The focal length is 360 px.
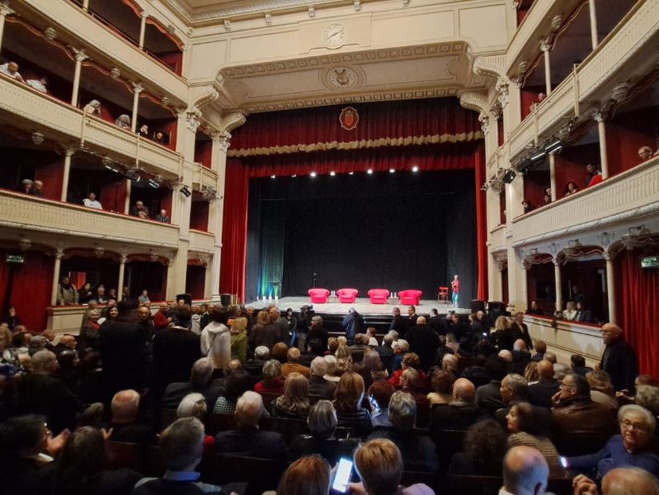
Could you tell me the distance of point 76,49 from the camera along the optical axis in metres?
8.90

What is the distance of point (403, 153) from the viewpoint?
39.5 ft

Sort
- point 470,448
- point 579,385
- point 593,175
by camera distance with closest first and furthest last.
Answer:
point 470,448 < point 579,385 < point 593,175

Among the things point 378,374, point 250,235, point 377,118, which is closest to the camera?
point 378,374

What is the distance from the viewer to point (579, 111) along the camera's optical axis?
6.47 m

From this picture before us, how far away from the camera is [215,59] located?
37.6 feet

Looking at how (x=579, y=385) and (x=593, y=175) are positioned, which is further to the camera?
(x=593, y=175)

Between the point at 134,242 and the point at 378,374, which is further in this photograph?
the point at 134,242

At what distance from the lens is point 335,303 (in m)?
14.1

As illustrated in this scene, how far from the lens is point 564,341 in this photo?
668cm

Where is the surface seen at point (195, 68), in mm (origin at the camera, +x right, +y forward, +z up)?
(-4323, 11663, 5751)

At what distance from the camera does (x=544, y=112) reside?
7.60m

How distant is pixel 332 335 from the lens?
344 inches

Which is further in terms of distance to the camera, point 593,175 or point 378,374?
point 593,175

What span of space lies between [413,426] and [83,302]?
9712mm

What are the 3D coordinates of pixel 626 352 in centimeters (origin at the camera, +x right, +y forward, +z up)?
(338, 404, -120)

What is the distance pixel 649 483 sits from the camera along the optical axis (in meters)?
1.17

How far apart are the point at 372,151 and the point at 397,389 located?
10000 mm

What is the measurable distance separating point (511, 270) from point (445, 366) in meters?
6.09

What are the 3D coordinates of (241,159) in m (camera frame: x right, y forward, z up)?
(-3.32, 13.62, 3.31)

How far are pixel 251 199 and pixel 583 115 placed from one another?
36.8 feet

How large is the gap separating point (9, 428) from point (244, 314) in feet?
15.8

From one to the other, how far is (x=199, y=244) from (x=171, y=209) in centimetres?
142
